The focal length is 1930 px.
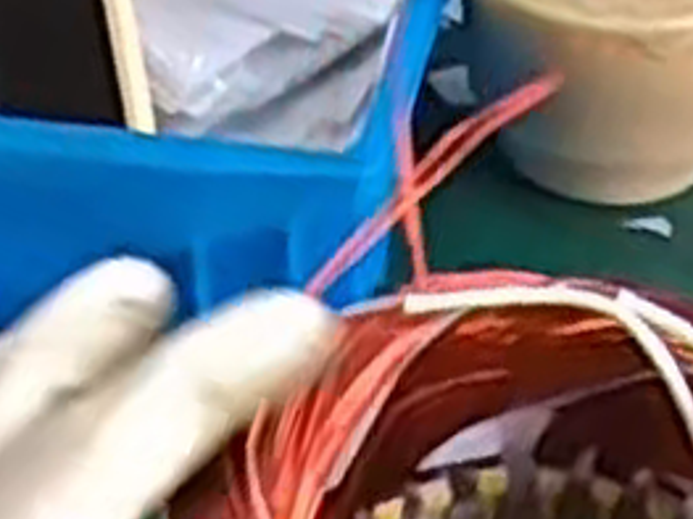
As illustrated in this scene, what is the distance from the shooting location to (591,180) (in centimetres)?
66.7

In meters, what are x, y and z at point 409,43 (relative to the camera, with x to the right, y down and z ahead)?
(0.020, -0.068, 0.608)

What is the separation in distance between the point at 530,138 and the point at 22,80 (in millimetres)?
173

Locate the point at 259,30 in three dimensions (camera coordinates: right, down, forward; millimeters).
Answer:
(-28, -74, 630)

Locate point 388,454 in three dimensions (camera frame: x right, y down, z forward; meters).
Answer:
(0.008, 0.037, 0.366)

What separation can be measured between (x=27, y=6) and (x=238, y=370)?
1.071 feet

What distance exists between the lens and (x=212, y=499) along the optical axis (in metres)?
0.335

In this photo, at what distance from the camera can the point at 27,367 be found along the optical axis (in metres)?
0.337

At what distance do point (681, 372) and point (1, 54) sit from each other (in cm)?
33.9

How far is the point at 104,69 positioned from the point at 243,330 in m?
0.307

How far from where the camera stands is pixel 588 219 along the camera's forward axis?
663mm

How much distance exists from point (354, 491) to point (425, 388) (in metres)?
0.023

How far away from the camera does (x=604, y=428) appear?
388 mm

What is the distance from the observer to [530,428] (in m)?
0.387

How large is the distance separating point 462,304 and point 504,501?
0.050m

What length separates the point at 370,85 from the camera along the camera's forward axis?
0.612 metres

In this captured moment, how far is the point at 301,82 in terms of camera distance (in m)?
0.626

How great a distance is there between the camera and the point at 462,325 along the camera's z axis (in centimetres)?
36.2
